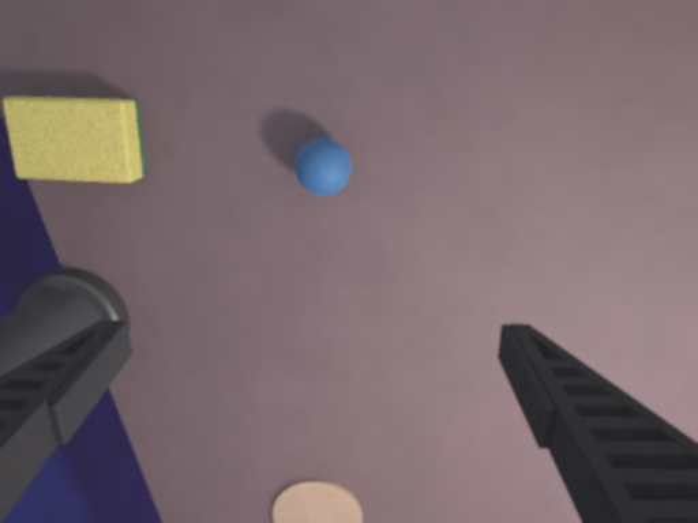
How far into the scene is the sponge at pixel (75, 138), counting from the camera?
A: 3.4 inches
B: 32.2 inches
C: 15.1 inches
D: 7.1 inches
C
How far into the scene is pixel (656, 395), counting from the camera?
A: 8.5 inches
B: 36.2 inches
C: 4.1 inches
D: 17.5 inches
D
How far into the scene is pixel (449, 424), counting from the camera?
A: 6.9 inches
B: 11.3 inches
C: 30.4 inches
D: 18.5 inches
D
How far into the scene is pixel (17, 356), counting from the camera?
A: 4.0 inches
B: 7.4 inches
C: 13.7 inches
C
How far into the scene is the coaster at pixel (316, 504), counting from the camera?
A: 8.5 inches
B: 13.1 inches
C: 5.6 inches
D: 20.0 inches
D
How far into the scene is the ball at pixel (322, 166), counting from the camera?
A: 23.8 inches
B: 14.3 inches
B
Pixel (235, 514) is how far from the camera?
A: 20.7 inches
B: 4.9 inches
C: 10.1 inches
D: 2.4 inches
A
nearer the camera? pixel (202, 52) or pixel (511, 519)
A: pixel (202, 52)
B: pixel (511, 519)
A
